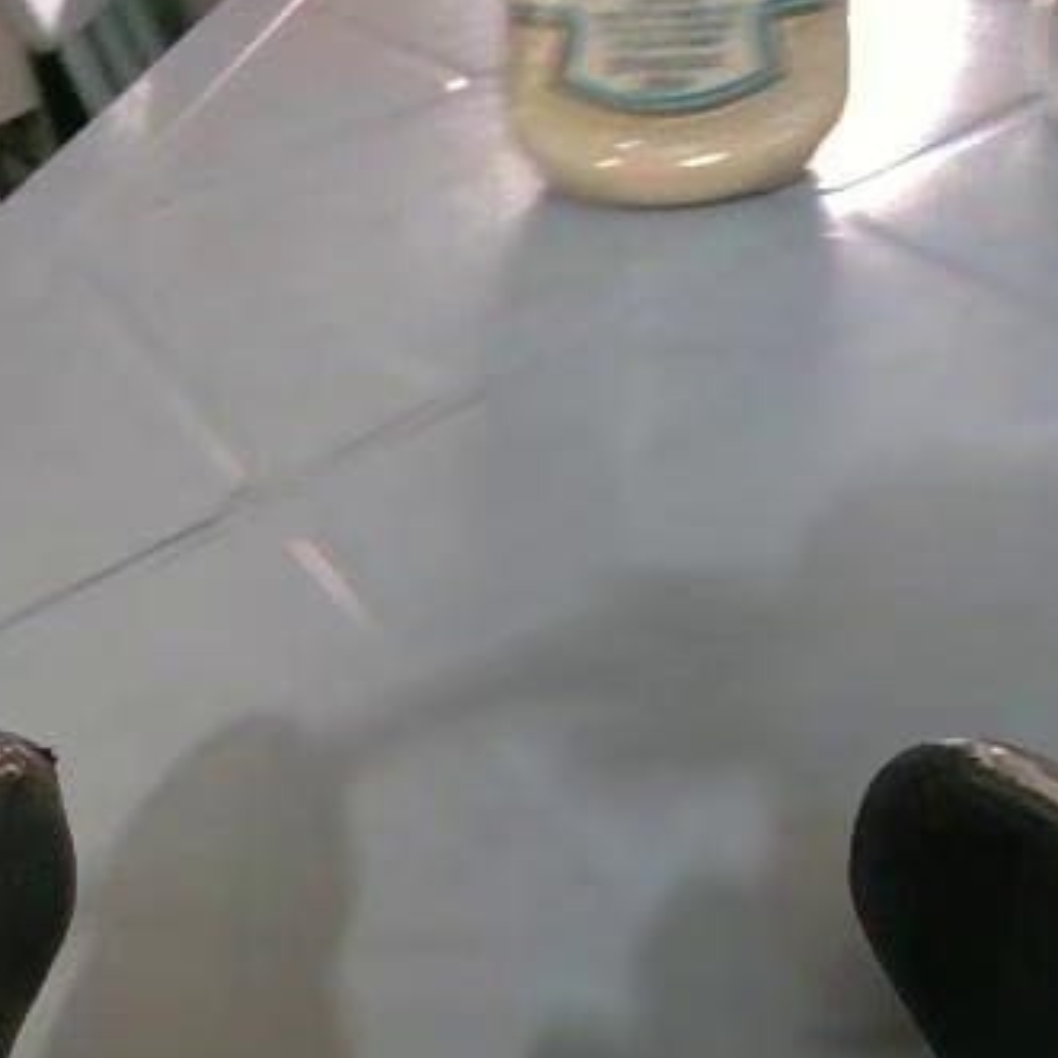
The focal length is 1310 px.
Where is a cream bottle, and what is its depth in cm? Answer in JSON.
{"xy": [679, 91], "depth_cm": 21.3}
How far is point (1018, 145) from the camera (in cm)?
22.8
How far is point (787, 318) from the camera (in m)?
0.20
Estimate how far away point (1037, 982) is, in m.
0.08
